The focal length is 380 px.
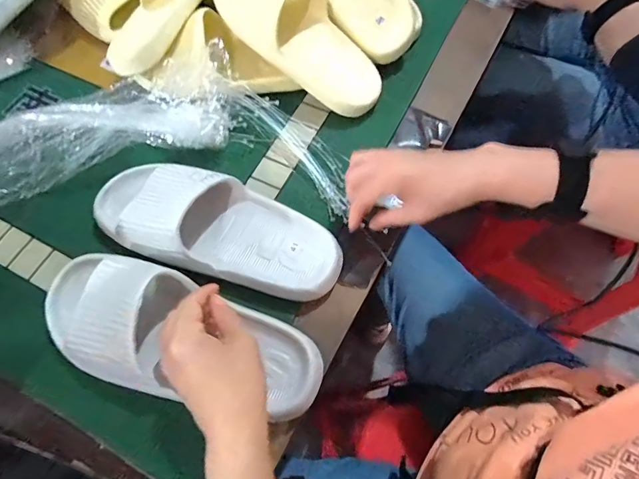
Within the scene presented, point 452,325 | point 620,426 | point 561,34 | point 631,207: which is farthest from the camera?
point 561,34

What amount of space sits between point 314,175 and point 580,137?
44.9 cm

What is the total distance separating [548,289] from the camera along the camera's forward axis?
912 mm

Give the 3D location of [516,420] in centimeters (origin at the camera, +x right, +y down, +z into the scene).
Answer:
(17.7, 16.2, 34.1)

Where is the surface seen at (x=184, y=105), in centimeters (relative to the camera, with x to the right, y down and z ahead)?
(-15.6, -15.5, 44.0)

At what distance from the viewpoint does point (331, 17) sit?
47.7cm

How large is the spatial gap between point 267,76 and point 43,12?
0.350m

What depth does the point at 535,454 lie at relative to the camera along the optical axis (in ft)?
0.999

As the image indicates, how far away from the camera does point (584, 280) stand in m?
1.075

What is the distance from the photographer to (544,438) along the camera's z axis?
0.308 metres

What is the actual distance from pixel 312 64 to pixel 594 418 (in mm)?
425

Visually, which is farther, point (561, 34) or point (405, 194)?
point (561, 34)

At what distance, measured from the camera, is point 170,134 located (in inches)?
17.00

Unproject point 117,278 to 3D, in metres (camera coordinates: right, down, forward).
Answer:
(-0.182, 0.035, 0.343)

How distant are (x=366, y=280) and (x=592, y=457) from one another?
216mm

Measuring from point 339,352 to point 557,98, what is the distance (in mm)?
733

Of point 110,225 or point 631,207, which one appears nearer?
point 631,207

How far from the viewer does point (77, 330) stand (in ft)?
1.090

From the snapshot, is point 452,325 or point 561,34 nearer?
point 452,325

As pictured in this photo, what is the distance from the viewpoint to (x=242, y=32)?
0.453 metres

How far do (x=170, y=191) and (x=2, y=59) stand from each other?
0.359m

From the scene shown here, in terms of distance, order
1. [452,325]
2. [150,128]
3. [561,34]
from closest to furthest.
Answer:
[150,128] < [452,325] < [561,34]

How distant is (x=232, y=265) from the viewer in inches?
14.54
